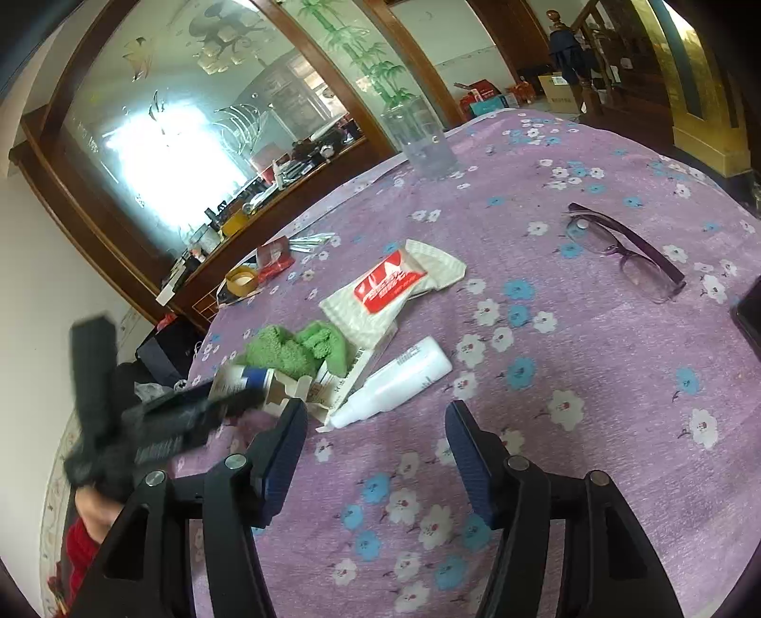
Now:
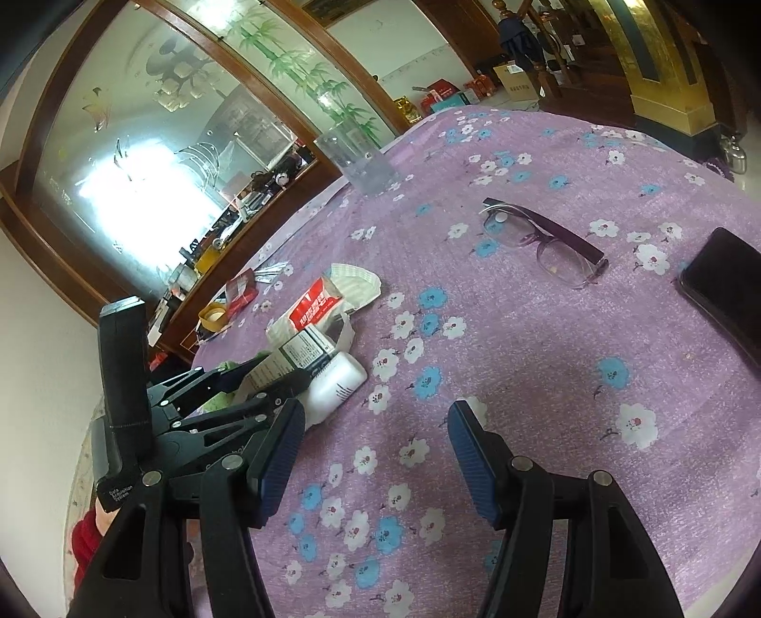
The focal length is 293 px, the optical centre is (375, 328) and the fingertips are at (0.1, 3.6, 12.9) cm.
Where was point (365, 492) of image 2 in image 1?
[447, 485]
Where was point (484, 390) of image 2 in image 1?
[579, 385]
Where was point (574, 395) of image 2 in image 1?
[657, 397]
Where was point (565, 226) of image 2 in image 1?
[650, 244]
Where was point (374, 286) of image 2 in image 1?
[451, 268]
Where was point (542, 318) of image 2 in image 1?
[628, 324]
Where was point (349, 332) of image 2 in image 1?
[424, 313]
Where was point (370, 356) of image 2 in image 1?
[451, 340]
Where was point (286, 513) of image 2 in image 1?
[337, 504]
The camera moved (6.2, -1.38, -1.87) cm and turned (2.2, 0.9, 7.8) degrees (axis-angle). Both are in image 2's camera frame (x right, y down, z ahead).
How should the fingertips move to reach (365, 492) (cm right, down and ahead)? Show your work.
In image 1: (447, 485)
Lens distortion: too large to triangulate
Estimated depth: about 17.3 cm
Right of the camera: about -0.7 cm
Down from the camera: about 10.9 cm
From the fingertips = (right, down, depth) - fingertips = (-0.7, 10.9, 17.3) - (0.1, 3.6, 12.9) = (-0.8, 7.3, 4.4) cm
Between the fingers? no
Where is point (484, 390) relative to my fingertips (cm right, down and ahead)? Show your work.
In image 1: (579, 385)
Lens distortion: too large to triangulate
Estimated depth: about 16.5 cm
Right of the camera: about 6.6 cm
Down from the camera: about 3.7 cm
From the fingertips = (right, down, depth) - fingertips = (6.6, 3.7, 16.5) - (0.1, 3.6, 12.9) = (6.5, 0.1, 3.6) cm
Between the fingers? no
